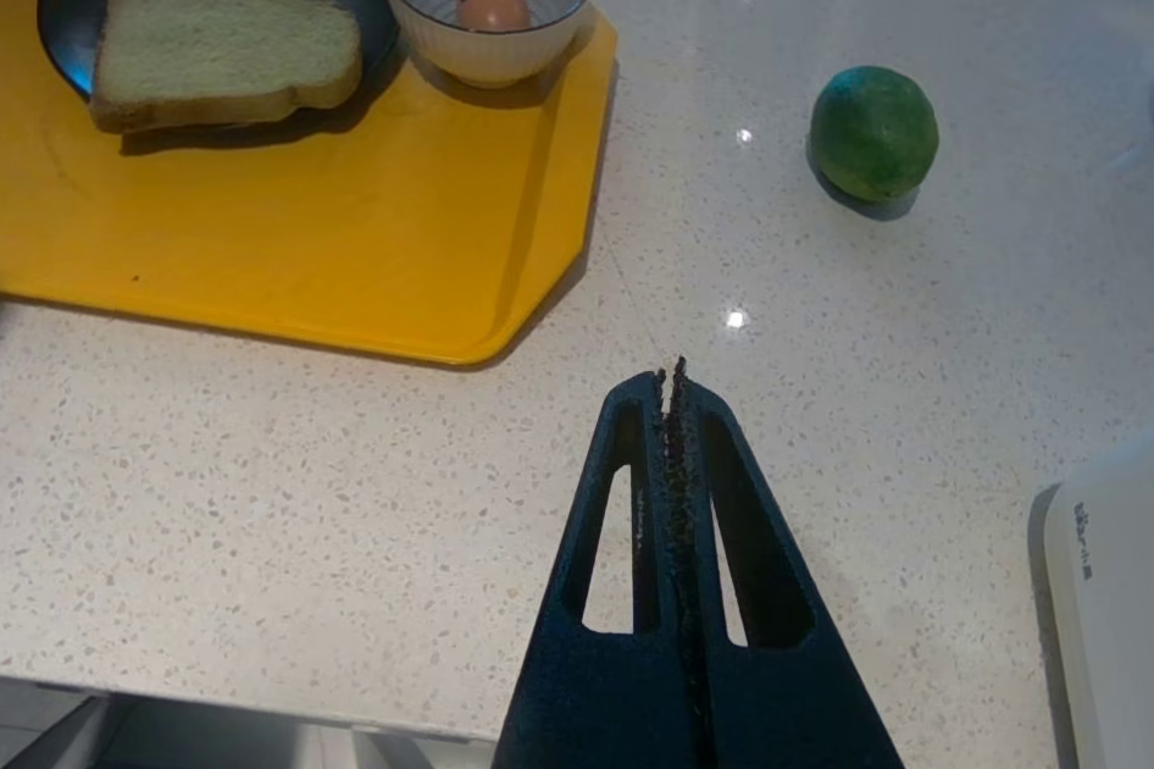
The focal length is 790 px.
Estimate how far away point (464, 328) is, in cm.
39.9
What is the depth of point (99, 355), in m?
0.373
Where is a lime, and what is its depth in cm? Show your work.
Location: (872, 117)
Opposite edges: (814, 109), (932, 158)
Span in pixels = sqrt((932 - 814)**2 + (158 - 109)**2) = 128 px
Physical span ~ 7.1 cm
Depth = focal length * physical span / span in pixels = 790 * 7.1 / 128 = 43.8 cm
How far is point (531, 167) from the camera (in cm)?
44.7
